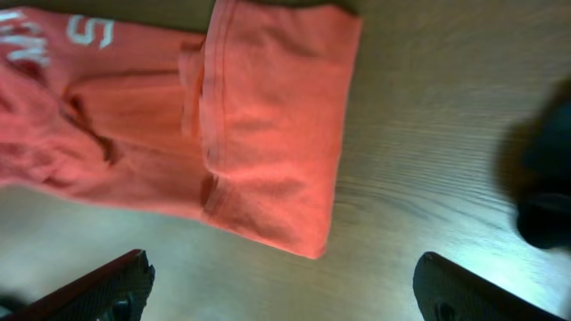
Question: How far is pixel [343, 91] from me, looking through this camera?
Answer: 196 millimetres

Question: Which is farther out, pixel [76, 192] or pixel [190, 56]?
Answer: pixel [76, 192]

Question: Estimate the distance from the camera to pixel [92, 27].
Answer: 266 millimetres

Question: quick q: pixel [260, 159] farther from cam than pixel [357, 43]? Return a boolean.
Answer: true

